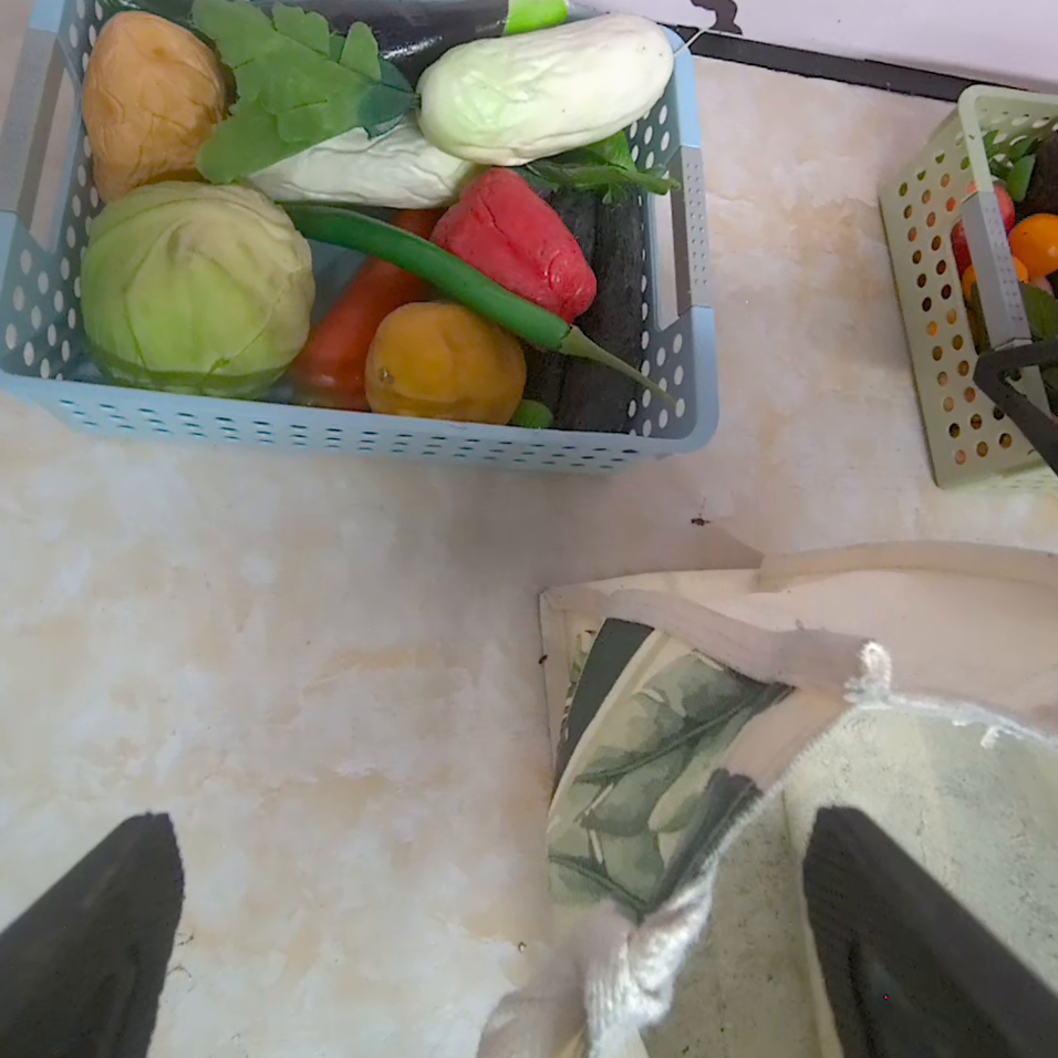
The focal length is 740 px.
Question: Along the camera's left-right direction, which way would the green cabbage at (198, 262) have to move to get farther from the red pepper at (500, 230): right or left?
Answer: Left.

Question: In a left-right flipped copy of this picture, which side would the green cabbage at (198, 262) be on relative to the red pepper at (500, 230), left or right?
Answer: Right.

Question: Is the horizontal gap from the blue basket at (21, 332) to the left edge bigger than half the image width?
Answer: No.

